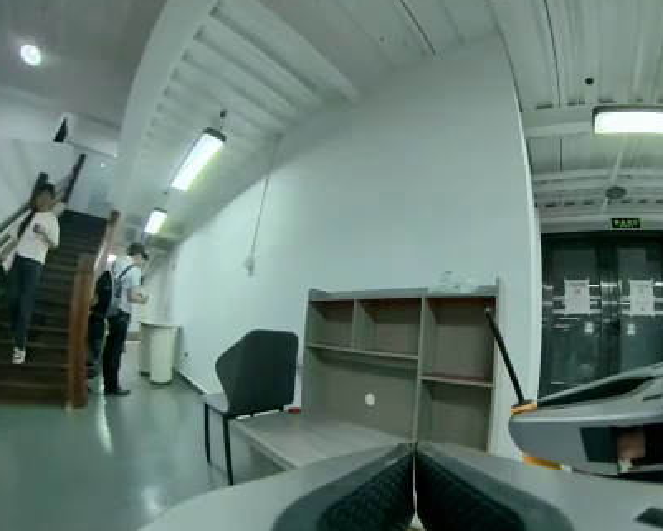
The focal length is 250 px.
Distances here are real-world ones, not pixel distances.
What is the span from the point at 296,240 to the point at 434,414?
4.244 feet

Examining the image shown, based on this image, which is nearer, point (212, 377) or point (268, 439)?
point (268, 439)

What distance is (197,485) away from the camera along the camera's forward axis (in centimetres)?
95.0

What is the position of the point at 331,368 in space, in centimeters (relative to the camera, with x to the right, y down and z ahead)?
(-1.6, 49.3, 116.5)

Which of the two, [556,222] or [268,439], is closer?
[268,439]

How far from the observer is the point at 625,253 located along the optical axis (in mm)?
1819

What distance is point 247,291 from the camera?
6.657 feet

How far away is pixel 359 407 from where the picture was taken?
99.0 centimetres

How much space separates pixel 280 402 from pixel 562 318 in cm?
333.6

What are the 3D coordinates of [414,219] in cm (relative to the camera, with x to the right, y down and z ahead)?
(34.5, -20.9, 105.1)

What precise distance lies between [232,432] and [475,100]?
8.513 ft

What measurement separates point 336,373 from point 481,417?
2.303 feet

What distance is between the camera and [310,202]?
1673mm

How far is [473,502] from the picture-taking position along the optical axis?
0.05m

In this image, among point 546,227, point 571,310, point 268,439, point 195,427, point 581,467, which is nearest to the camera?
point 581,467

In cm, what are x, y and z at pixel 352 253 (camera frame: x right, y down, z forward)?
(10.4, -5.9, 126.3)

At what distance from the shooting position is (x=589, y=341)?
6.197 ft

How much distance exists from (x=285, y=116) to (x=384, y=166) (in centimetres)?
136.9

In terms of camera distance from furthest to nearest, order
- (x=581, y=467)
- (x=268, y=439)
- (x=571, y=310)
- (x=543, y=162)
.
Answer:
(x=571, y=310) > (x=543, y=162) > (x=268, y=439) > (x=581, y=467)

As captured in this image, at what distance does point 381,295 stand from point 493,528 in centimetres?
90.1

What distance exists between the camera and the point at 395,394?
2.890 ft

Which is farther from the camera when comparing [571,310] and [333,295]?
[571,310]

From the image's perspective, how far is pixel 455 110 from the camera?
106.4cm
